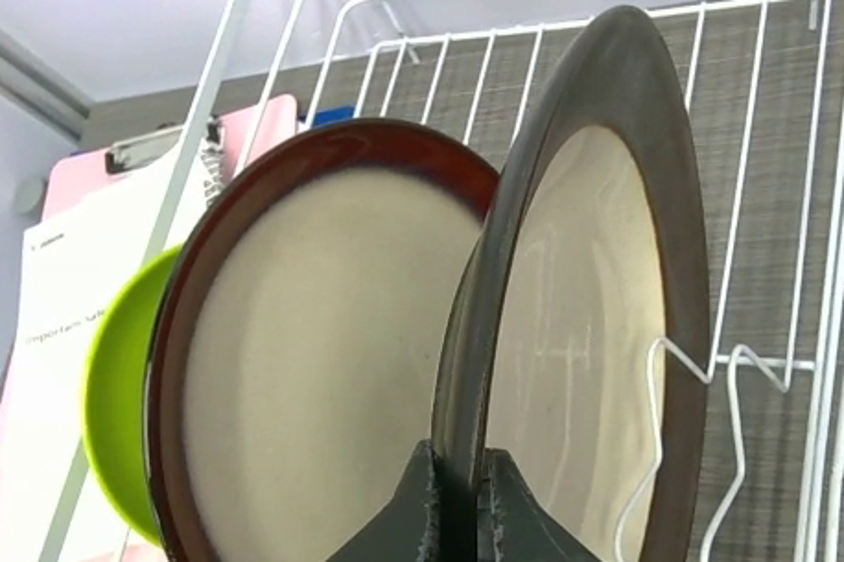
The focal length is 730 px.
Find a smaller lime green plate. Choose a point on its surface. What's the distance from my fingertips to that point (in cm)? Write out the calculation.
Where the fingertips would meet: at (468, 467), depth ≈ 14.9 cm
Smaller lime green plate: at (117, 365), depth ≈ 28.6 cm
Ahead = object depth - fingertip depth = 28.6 - 14.9 = 13.7 cm
Right of the fingertips ≈ -14.3 cm
Down from the fingertips ≈ -2.3 cm
Total distance = √(ahead² + right² + down²) = √(13.7² + (-14.3)² + (-2.3)²) = 19.9 cm
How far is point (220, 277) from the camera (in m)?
0.212
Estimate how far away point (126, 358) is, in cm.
28.9
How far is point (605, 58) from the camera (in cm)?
17.6
